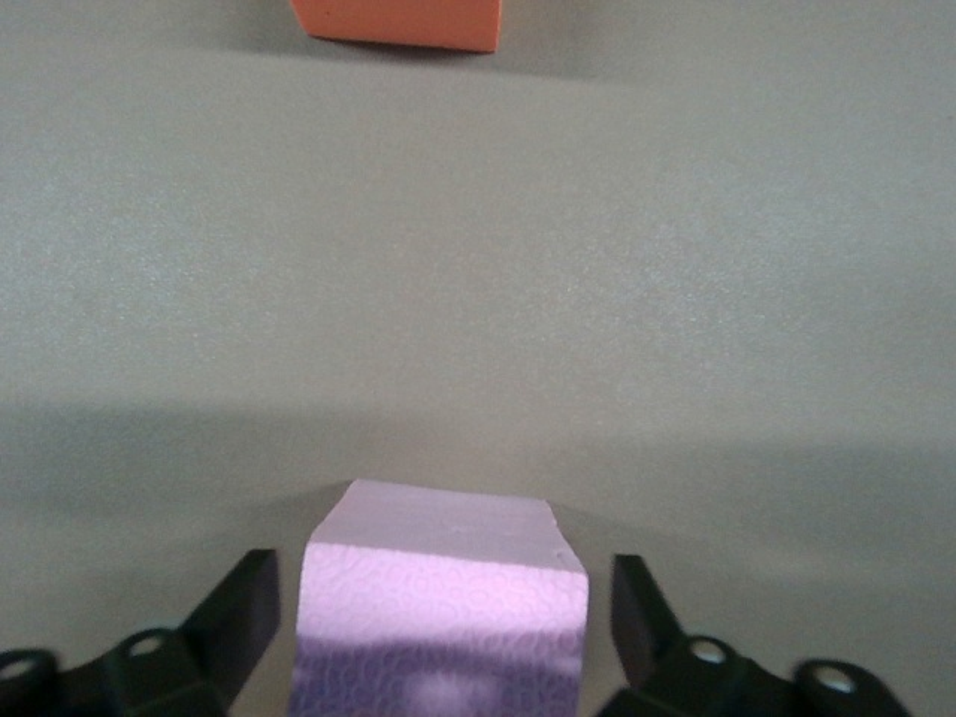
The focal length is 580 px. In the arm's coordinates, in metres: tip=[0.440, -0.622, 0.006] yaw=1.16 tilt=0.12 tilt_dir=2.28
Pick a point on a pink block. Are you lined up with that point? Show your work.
Pink block: pixel (444, 598)
Spot straight below the gripper: (446, 583)
Gap right in the picture ≈ 0.001 m
Gap up in the picture ≈ 0.016 m (measured in the arm's xy plane; from this camera angle, the point appears below the landing spot)
Picture right, in the arm's axes = (cos(yaw), sin(yaw)) = (cos(1.16), sin(1.16)) = (0.399, 0.917)
Picture up, in the arm's axes = (-sin(yaw), cos(yaw)) = (-0.917, 0.399)
Move = gap right × picture right + gap up × picture up = 0.001 × (0.399, 0.917) + 0.016 × (-0.917, 0.399) = (-0.014, 0.007) m
Target = tip + move = (0.440, -0.622) + (-0.014, 0.007) = (0.426, -0.615) m
Length of the move = √((-0.014)² + 0.007²) = 0.016 m
Lined up (within 0.02 m)? 0.016 < 0.02, so yes
